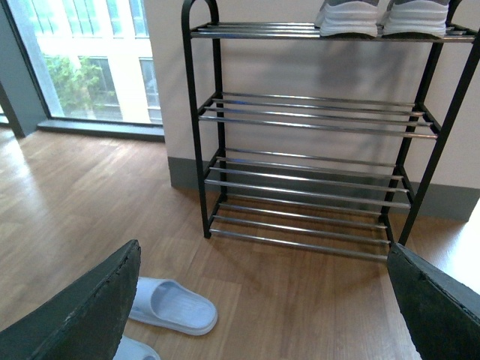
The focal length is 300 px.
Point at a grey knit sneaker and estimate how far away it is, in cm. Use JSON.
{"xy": [340, 16], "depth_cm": 45.9}
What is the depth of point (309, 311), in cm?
65.7
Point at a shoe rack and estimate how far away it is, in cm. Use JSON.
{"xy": [234, 169], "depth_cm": 93.5}
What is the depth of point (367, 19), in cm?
45.3
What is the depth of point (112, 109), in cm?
145.5
